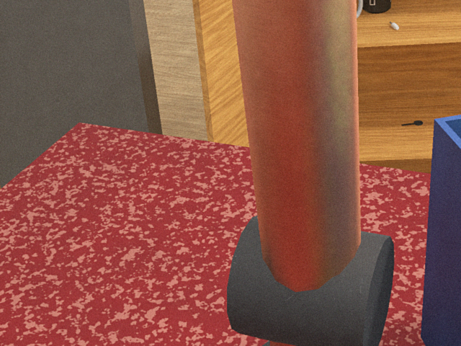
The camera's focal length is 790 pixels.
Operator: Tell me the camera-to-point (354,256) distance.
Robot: Estimated at 53.1 cm.
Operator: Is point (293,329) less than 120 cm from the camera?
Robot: yes
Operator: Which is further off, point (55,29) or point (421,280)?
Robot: Probably point (55,29).
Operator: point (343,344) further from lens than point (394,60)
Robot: no
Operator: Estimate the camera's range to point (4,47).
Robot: The camera is 192.5 cm from point (4,47).
